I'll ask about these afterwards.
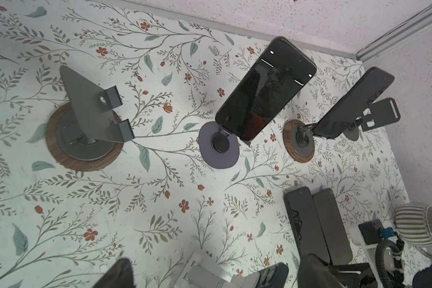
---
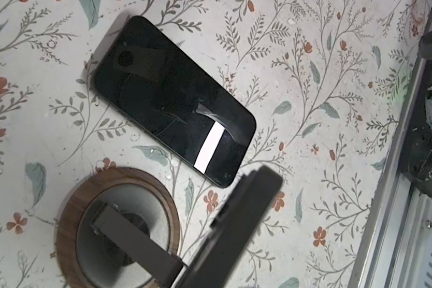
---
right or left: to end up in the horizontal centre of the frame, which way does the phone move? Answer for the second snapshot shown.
Right.
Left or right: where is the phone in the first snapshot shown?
Right.
